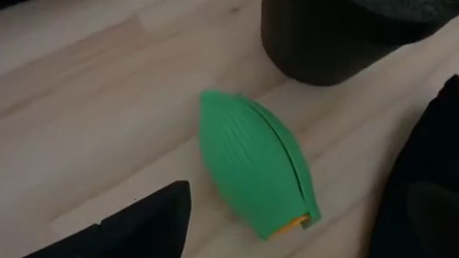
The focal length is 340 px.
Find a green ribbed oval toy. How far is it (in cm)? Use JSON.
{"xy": [255, 163], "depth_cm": 16.6}
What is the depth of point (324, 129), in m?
0.226
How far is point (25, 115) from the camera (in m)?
0.185
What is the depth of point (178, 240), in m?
0.096
